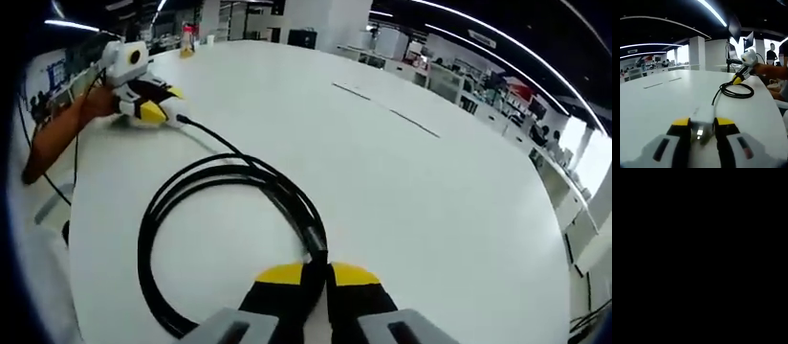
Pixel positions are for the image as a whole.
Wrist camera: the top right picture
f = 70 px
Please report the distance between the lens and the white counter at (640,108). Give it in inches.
6.0 in
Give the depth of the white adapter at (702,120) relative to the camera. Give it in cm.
9.0 cm
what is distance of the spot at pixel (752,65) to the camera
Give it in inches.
11.4 in
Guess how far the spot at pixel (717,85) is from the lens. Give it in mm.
371 mm
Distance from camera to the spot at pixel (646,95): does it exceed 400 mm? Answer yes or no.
No
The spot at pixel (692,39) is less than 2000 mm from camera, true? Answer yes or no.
No
